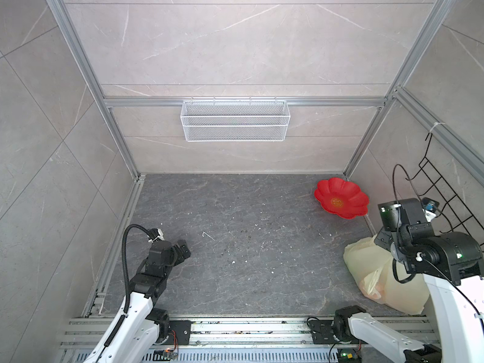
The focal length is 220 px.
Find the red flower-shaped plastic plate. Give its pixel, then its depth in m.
(343, 198), 1.124 m
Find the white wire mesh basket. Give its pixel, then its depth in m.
(269, 123), 0.898 m
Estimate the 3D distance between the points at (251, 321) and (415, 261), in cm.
58.2
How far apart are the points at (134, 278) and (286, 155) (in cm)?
89.5
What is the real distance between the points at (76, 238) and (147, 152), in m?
0.54
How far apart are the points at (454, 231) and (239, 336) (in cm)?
66.3
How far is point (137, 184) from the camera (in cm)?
122.7
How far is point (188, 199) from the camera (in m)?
1.12
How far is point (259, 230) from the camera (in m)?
1.01
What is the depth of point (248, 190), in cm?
116.1
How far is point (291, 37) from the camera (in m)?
0.76
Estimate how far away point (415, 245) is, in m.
0.39
